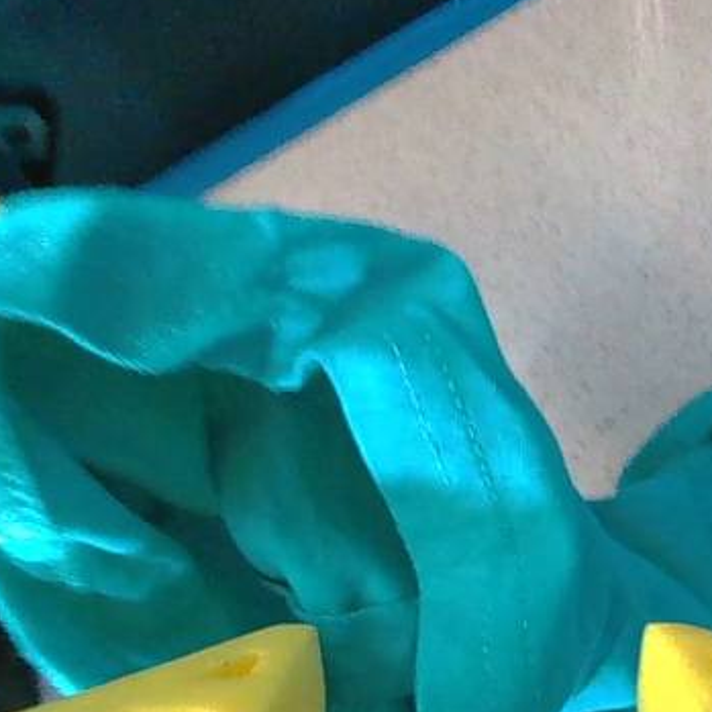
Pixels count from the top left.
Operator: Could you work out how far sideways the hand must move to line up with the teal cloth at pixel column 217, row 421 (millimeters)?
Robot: Left: 44 millimeters.
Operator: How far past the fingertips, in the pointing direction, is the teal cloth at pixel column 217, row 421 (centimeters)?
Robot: Approx. 5.0 centimeters.
